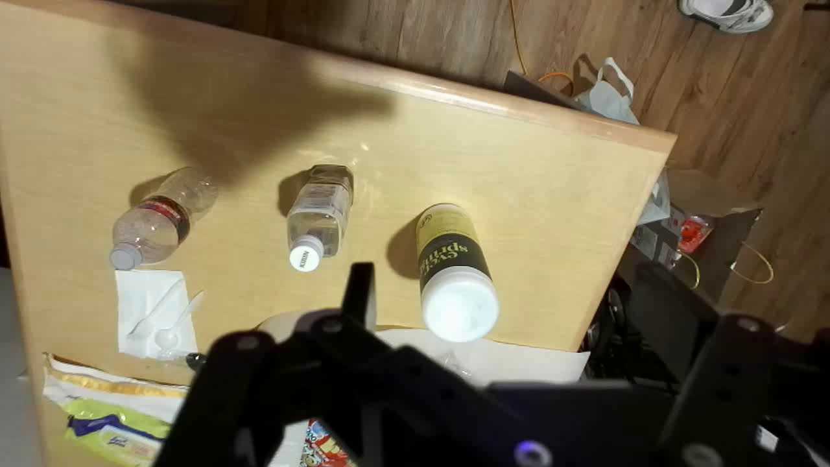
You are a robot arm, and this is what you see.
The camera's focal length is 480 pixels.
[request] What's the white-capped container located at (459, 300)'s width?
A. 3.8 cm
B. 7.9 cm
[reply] B
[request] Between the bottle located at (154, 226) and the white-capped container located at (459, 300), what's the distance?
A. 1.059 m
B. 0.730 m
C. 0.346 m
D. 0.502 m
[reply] C
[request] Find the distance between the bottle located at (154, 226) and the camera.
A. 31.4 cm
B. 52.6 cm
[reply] B
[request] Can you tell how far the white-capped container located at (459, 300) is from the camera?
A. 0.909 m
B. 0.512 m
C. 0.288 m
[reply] B
